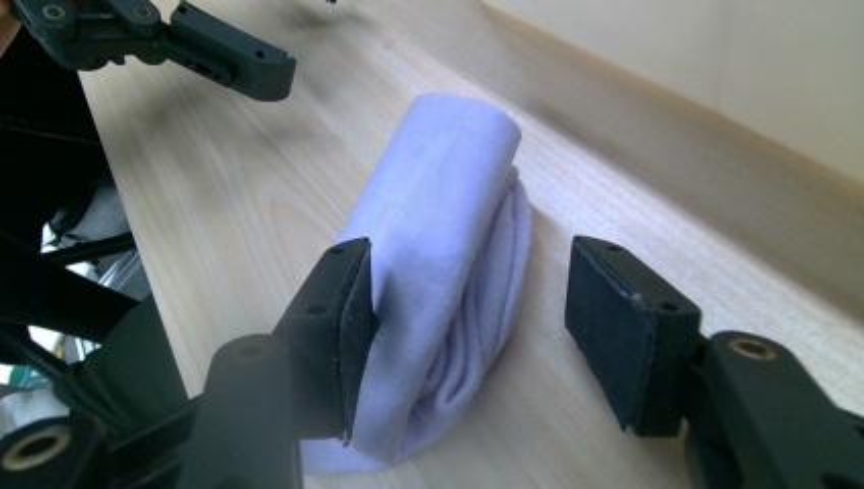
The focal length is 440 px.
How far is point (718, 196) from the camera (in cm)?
11.2
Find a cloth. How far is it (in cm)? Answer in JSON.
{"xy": [443, 210], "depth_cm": 10.8}
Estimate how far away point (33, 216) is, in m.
1.33
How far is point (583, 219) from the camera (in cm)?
12.6
